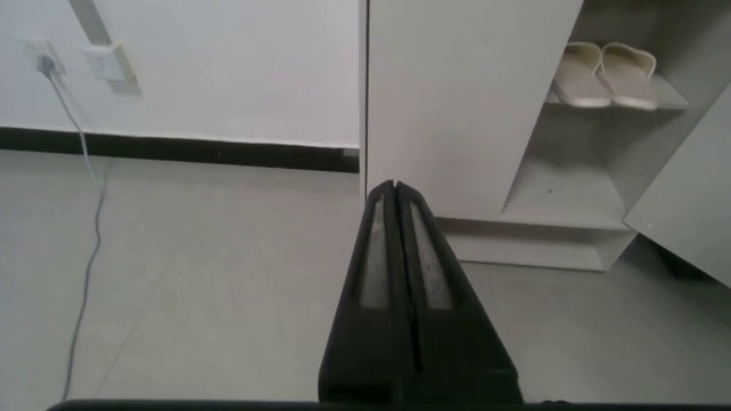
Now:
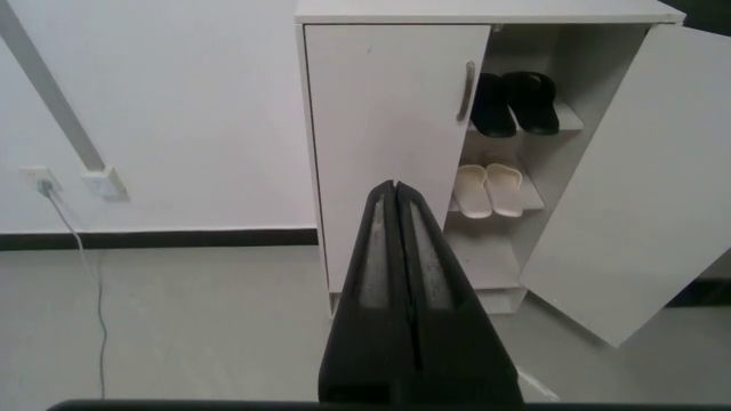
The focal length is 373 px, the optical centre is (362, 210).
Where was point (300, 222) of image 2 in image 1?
[337, 139]
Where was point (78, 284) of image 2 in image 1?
[77, 190]
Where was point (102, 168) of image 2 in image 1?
[107, 43]
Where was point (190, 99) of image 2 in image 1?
out of view
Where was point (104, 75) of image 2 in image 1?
out of view
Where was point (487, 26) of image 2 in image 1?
out of view
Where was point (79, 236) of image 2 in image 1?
[85, 138]
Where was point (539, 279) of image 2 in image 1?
[663, 215]
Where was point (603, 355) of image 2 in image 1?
out of view
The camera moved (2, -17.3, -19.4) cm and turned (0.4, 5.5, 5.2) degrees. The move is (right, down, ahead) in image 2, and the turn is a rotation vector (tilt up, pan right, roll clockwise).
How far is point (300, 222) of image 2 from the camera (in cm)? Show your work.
Match in image 1: (337, 139)
Lens distortion: small
With the camera's turn undone = (337, 139) rotated by (-0.4, -5.5, -5.2) degrees = (294, 145)
Shift in y = 145 − 222 = -77 px
Pixels from centre = 145 − 210 = -65 px
Depth = (focal length × move down − pixels from centre × move ahead) / shift = (373 × (-17.3) − (-65) × (-19.4)) / (-77) = (-6452.9 − 1261) / (-77) = -7713.9 / (-77) = 100.2 cm
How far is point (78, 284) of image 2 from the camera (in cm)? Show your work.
Match in image 1: (77, 190)
Lens distortion: small
With the camera's turn undone = (77, 190) rotated by (-0.4, -5.5, -5.2) degrees = (15, 221)
Shift in x = 15 − 78 = -63 px
Pixels from centre = 15 − 362 = -347 px
Depth = (focal length × move right − pixels from centre × move ahead) / shift = (373 × 2 − (-347) × (-19.4)) / (-63) = (746 − 6731.8) / (-63) = -5985.8 / (-63) = 95.0 cm
